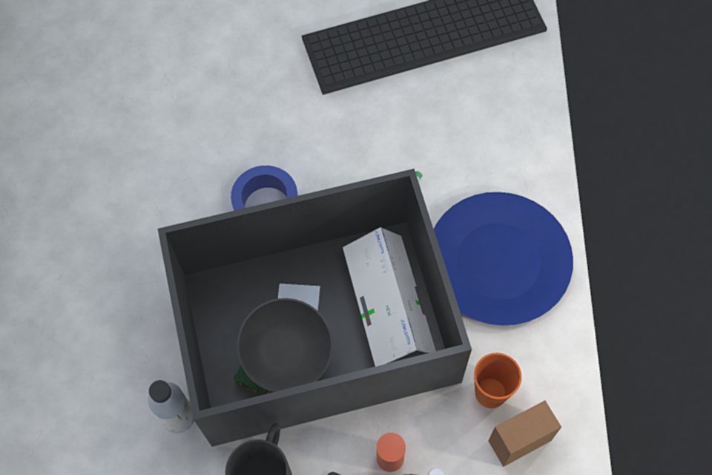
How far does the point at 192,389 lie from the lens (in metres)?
1.360

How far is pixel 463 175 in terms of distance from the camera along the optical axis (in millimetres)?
1685

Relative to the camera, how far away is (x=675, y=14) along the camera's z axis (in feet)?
8.402

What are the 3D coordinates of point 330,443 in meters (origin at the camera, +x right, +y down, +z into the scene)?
(-0.039, 0.316, 1.497)

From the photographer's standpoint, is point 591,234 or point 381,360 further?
point 591,234

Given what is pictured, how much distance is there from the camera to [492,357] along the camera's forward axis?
146.0 cm

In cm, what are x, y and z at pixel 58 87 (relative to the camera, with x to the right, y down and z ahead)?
(-54.0, -27.3, 177.3)

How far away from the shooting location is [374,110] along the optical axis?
1.742 meters

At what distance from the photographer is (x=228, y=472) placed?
1.388 m

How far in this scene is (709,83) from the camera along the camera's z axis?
2471mm

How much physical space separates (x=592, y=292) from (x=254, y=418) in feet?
3.571

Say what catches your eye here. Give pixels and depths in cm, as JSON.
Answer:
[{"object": "bottle", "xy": [170, 406], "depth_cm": 139.9}, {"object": "keyboard", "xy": [415, 38], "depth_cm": 178.4}]

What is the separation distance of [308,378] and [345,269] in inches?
8.19

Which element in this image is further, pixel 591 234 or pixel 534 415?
pixel 591 234

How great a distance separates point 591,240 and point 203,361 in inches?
43.62

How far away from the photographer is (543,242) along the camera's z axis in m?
1.622

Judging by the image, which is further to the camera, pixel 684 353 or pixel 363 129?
pixel 684 353

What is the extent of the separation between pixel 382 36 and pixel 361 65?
0.236 ft
